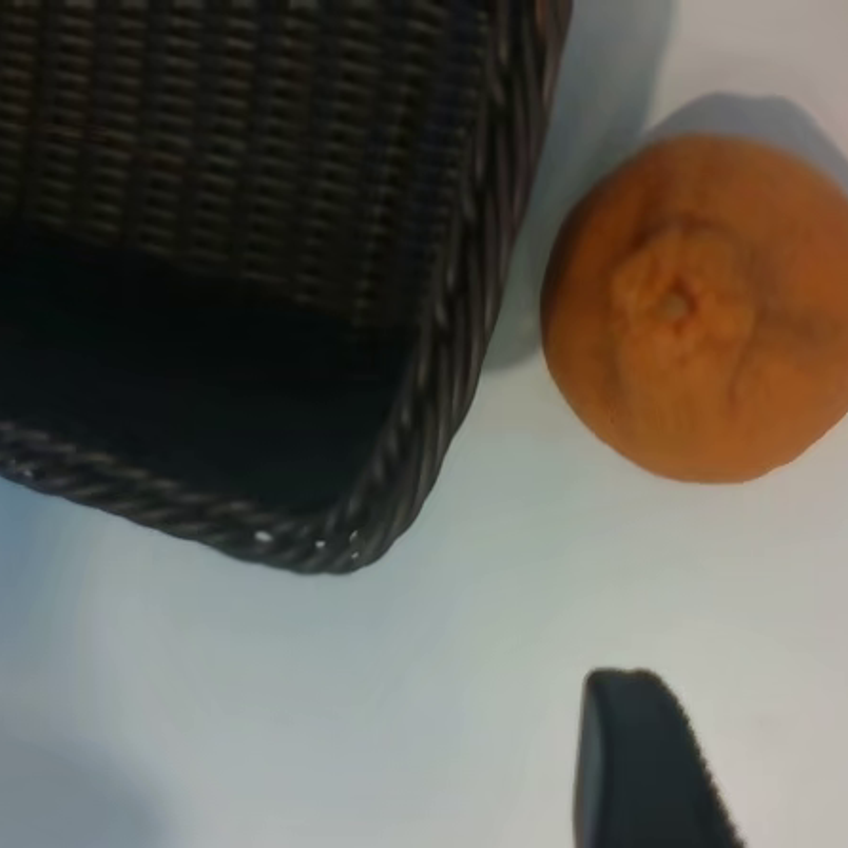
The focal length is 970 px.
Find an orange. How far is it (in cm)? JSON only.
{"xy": [717, 293], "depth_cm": 24.8}
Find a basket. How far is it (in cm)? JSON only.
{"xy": [164, 261], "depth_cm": 37.8}
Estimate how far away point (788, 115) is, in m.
0.298
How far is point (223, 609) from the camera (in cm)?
38.9
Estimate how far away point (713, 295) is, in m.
0.248
